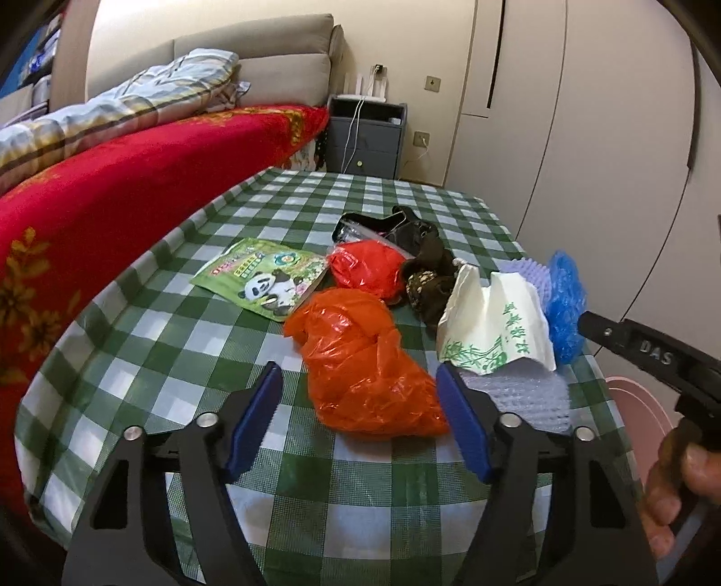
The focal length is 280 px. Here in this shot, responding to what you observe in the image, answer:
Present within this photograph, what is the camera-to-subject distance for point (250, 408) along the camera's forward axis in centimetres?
7.7

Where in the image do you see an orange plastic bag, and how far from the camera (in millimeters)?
(361,361), 112 millimeters

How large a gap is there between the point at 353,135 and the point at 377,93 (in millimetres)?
427

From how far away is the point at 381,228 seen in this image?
29.9 centimetres

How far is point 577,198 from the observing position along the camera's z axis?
444mm

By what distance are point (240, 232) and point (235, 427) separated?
0.968 ft

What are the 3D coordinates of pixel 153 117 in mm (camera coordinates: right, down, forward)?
(-545, -462, 459)

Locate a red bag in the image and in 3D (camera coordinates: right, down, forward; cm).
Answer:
(365, 266), at (0.3, -2.3, 23.2)

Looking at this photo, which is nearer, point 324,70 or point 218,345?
point 218,345

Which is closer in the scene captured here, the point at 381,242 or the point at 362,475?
the point at 362,475

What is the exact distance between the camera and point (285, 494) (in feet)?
0.37

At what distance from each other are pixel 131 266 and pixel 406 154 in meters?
1.51

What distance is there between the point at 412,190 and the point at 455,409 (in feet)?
1.65

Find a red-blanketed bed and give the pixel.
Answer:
(90, 203)

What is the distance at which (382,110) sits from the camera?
106.4 centimetres

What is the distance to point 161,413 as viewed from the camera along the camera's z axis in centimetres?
13.0

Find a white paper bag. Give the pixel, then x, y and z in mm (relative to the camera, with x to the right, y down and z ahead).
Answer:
(491, 316), at (101, 17, 199)

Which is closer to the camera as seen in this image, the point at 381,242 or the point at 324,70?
the point at 381,242

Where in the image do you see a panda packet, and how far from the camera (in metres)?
(266, 280), 0.235 metres

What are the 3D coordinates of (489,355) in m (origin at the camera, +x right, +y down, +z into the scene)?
(0.088, 0.043, 0.175)

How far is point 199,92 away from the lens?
2.051 feet

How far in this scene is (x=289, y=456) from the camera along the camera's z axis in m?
0.13

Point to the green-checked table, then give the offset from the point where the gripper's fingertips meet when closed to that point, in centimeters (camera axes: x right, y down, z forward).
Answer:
[135, 361], offset (-17.0, 1.6, 2.2)
